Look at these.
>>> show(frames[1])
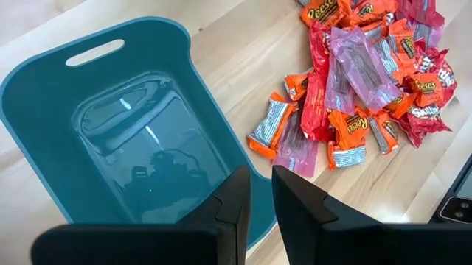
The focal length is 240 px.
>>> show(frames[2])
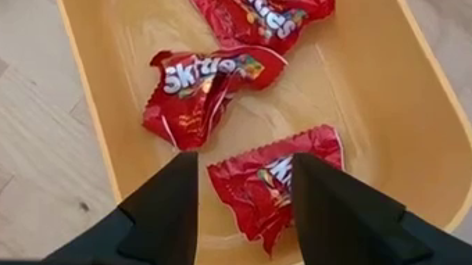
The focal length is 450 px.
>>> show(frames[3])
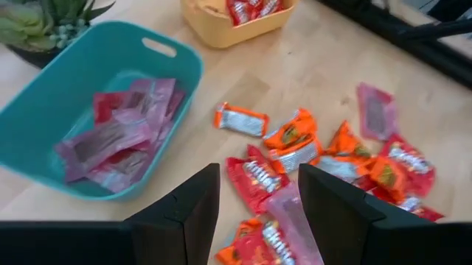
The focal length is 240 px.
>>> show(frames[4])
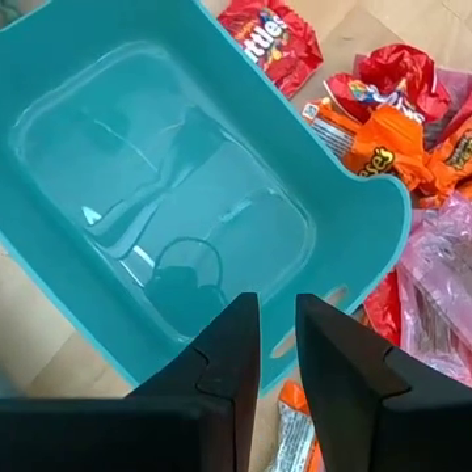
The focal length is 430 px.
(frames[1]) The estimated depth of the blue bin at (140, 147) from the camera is 249 mm.
